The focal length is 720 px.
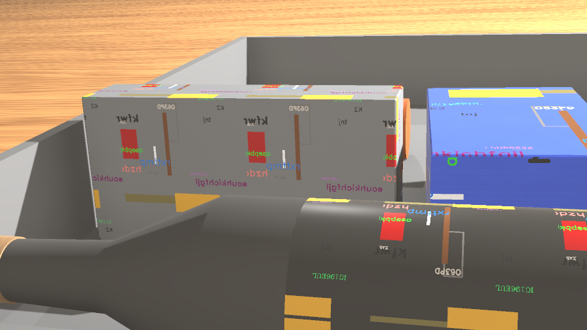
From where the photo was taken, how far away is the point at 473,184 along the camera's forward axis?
14.16 inches

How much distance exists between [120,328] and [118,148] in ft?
0.366

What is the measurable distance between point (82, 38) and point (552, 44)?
38.35 inches

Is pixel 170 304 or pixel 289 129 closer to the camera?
pixel 170 304

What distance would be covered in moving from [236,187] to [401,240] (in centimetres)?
16.2

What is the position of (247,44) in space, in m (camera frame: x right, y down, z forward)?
(-0.050, -0.130, 0.775)

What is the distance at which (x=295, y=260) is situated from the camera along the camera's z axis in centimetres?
26.0

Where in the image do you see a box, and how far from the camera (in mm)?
(238, 146), 395 mm

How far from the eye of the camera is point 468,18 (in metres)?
1.452

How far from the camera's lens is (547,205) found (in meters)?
0.357

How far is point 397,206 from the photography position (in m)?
0.275

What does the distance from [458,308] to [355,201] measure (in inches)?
2.42

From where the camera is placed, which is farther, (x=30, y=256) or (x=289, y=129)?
(x=289, y=129)

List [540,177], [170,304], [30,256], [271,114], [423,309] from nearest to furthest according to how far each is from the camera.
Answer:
[423,309]
[170,304]
[30,256]
[540,177]
[271,114]

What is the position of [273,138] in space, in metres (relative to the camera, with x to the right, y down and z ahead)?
(-0.011, -0.014, 0.388)

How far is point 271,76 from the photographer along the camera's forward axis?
0.780 meters

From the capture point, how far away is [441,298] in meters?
0.245

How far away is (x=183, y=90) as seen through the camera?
16.40 inches
